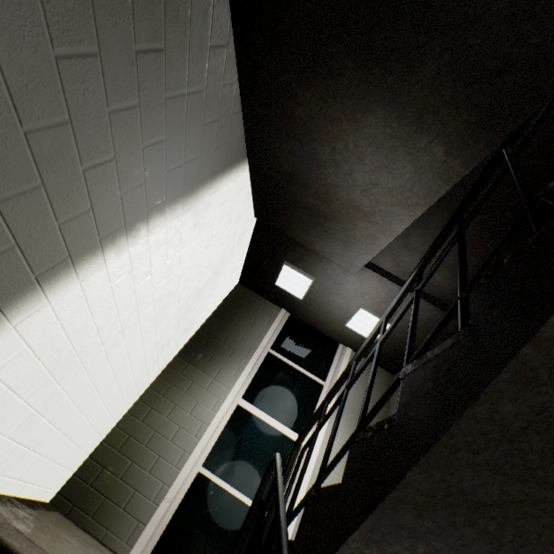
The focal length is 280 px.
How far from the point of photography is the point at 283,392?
13.4 feet

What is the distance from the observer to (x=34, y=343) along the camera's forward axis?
4.80 ft

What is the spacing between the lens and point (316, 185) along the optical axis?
239 cm

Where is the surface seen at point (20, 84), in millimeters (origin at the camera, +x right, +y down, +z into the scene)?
(-780, -586, 868)

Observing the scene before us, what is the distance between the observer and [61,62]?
931 mm

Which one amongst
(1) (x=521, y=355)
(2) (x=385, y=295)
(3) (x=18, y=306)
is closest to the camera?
(1) (x=521, y=355)

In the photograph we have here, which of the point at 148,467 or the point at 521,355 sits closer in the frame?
the point at 521,355

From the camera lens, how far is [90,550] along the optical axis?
6.70 feet

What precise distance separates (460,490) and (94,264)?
1.78 meters

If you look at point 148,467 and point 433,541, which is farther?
point 148,467

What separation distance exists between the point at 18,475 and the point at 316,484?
213 cm

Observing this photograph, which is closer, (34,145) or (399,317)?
(34,145)

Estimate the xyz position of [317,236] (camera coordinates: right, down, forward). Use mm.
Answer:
(465, -458, 3241)

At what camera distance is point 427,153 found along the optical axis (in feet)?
5.13

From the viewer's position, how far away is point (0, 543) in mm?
1243

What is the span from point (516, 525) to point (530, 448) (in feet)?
0.69

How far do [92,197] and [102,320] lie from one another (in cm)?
93

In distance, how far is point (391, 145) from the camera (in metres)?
1.65

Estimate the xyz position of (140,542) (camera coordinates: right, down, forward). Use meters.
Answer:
(-1.26, 2.45, 2.61)

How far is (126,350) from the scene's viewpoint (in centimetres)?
244

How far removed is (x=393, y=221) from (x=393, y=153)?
68 cm

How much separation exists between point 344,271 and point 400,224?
1.56m

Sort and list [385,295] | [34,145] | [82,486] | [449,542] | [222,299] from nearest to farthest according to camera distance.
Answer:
[449,542] < [34,145] < [82,486] < [385,295] < [222,299]
